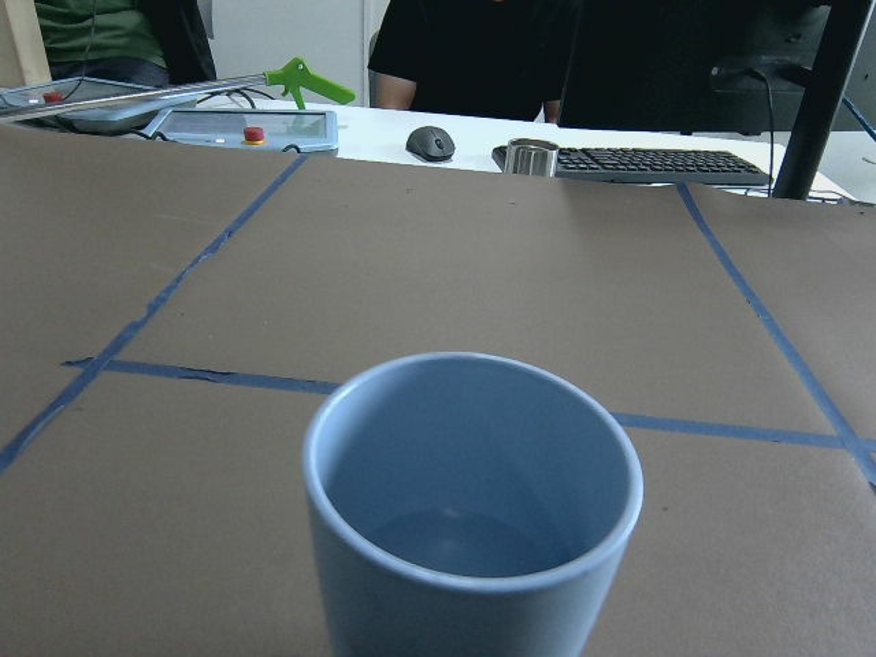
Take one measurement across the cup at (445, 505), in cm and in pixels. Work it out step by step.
Actual span ≈ 7.1 cm
Endpoints: (308, 505), (639, 505)
Span in pixels = 639 - 308 = 331 px
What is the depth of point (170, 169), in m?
0.619
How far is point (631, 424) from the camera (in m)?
0.325
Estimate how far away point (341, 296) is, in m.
0.423
